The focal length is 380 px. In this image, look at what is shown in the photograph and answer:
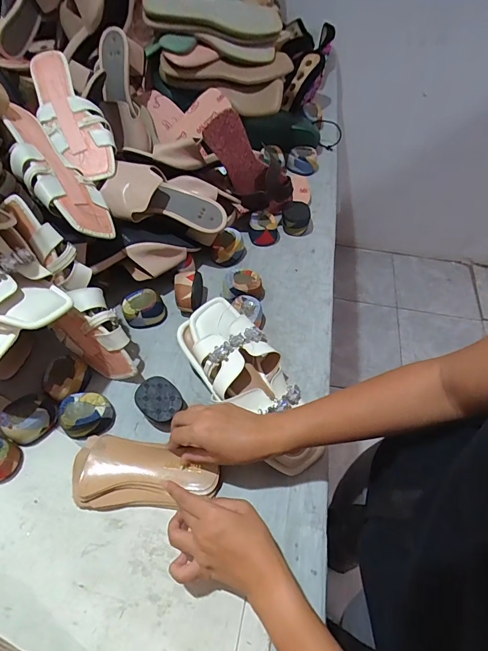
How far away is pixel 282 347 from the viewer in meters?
0.562

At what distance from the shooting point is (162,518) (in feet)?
1.414

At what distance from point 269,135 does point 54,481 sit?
27.28 inches

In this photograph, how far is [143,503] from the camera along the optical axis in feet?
1.424

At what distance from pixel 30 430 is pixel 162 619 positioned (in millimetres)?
258

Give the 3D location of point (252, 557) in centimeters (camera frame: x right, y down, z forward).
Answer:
(0.8, 21.4, 34.7)

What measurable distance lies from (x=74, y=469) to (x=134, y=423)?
8.5 cm

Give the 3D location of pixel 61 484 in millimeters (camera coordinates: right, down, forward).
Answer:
(-217, 188, 446)

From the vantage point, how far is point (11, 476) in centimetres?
44.7

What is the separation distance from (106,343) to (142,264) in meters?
0.142

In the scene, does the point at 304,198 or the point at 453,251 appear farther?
the point at 453,251

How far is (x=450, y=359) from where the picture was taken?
35.5 cm

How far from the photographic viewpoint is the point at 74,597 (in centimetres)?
39.1

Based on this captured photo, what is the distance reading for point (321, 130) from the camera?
2.699 ft

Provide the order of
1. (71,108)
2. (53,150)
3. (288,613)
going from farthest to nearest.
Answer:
(71,108), (53,150), (288,613)

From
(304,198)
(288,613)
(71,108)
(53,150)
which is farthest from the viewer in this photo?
(304,198)

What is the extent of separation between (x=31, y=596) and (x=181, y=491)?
0.606ft

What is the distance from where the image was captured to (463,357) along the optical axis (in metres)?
0.340

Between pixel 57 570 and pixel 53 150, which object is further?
pixel 53 150

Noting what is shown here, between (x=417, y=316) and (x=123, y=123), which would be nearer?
(x=123, y=123)

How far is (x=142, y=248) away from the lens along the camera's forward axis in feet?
1.813

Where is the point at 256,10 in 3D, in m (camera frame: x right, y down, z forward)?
(0.023, -0.550, 0.657)

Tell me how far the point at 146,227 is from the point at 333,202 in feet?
1.277
